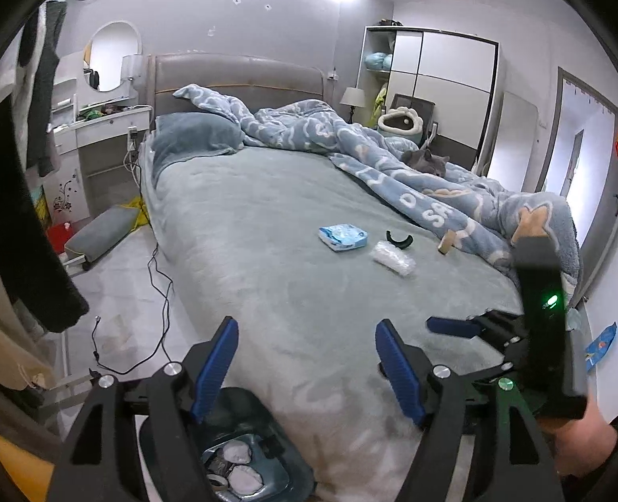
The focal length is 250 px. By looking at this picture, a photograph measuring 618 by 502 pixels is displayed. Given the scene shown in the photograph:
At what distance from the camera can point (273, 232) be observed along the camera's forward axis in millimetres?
421

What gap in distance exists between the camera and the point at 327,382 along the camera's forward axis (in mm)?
218

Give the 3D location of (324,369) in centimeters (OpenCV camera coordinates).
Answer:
(1.6, 12.0, 22.8)

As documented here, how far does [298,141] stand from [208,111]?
1.737 ft

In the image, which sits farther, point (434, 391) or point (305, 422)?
point (305, 422)

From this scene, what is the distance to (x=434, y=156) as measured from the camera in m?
0.756

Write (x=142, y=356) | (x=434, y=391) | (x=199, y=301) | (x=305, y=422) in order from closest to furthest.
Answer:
(x=434, y=391) → (x=305, y=422) → (x=199, y=301) → (x=142, y=356)

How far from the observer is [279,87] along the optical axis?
5.302 feet

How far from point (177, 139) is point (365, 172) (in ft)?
2.447

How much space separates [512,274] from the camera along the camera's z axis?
38.6cm

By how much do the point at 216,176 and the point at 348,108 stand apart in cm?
222.5

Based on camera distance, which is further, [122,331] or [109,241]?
[109,241]

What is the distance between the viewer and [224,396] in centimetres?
31.9

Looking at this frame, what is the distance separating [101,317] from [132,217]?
68.5cm

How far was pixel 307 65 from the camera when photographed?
5.851ft

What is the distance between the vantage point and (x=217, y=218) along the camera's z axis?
454 mm

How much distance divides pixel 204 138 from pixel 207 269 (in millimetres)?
748

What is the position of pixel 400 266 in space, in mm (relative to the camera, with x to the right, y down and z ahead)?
(137, 23, 345)

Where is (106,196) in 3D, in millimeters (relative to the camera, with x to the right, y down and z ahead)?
(-1428, -401, 1251)

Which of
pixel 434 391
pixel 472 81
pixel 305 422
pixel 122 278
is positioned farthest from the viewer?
pixel 472 81

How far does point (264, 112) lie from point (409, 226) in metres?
1.469

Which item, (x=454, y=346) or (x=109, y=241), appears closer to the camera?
(x=454, y=346)

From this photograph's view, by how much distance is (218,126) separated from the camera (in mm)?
905
